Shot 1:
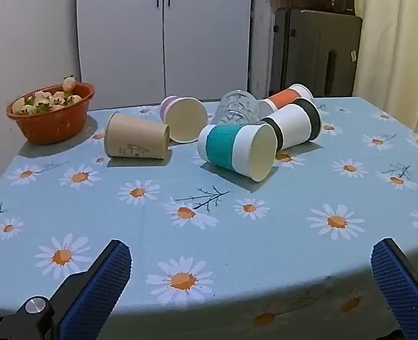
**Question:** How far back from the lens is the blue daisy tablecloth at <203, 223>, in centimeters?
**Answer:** 33.3

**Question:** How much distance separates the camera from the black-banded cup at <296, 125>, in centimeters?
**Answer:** 44.7

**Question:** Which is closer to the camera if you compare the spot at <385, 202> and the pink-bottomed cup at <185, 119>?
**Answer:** spot at <385, 202>

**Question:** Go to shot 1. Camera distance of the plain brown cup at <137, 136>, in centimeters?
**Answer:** 42.7

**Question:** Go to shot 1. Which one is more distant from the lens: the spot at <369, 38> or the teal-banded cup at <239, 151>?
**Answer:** spot at <369, 38>

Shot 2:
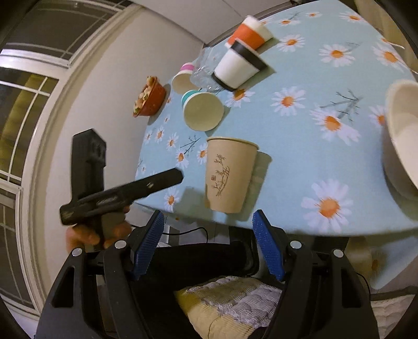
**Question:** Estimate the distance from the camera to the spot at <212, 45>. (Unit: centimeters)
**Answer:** 126.9

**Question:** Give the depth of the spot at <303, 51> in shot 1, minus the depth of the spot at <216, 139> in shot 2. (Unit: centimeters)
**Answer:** 105.0

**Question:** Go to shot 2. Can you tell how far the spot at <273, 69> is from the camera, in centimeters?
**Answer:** 22.1

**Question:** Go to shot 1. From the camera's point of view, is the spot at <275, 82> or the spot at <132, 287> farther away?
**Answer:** spot at <275, 82>

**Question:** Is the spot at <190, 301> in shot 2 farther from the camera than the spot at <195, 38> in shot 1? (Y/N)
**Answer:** N.

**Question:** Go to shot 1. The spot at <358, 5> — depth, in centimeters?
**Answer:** 119.2

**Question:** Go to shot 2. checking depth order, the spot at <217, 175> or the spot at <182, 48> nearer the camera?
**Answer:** spot at <217, 175>

